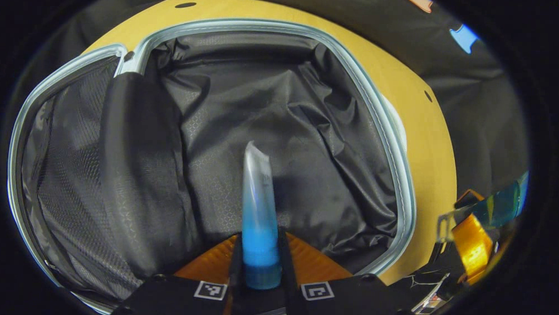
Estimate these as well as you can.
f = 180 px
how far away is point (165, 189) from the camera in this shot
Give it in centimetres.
10.0 centimetres.

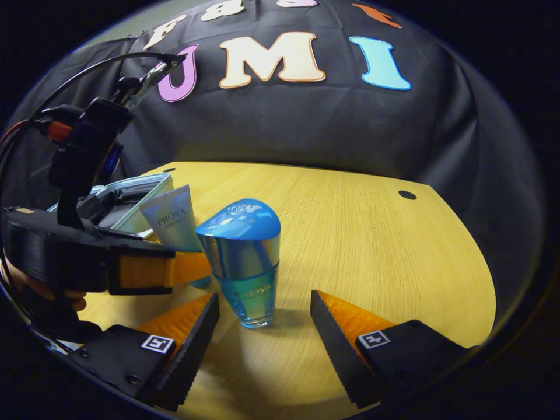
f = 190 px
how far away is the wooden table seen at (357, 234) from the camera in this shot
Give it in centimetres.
30.2 centimetres.

